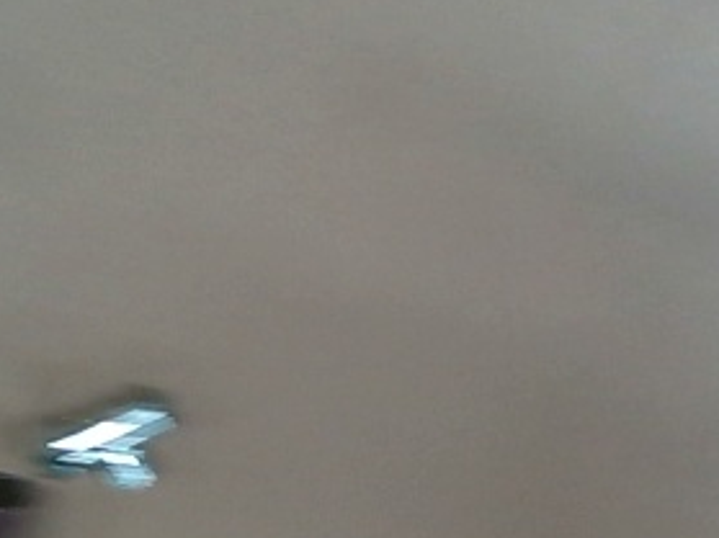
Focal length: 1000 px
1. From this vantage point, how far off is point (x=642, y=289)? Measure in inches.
approximately 18.4 inches
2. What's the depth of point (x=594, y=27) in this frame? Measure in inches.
approximately 16.8 inches
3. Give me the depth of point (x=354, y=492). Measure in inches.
approximately 19.2 inches
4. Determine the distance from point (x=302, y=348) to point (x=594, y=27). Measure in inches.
approximately 7.5 inches
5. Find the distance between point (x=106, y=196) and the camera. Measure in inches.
approximately 17.1 inches
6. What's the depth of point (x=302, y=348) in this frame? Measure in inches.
approximately 18.2 inches
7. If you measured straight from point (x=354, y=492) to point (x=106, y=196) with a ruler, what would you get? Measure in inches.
approximately 7.2 inches
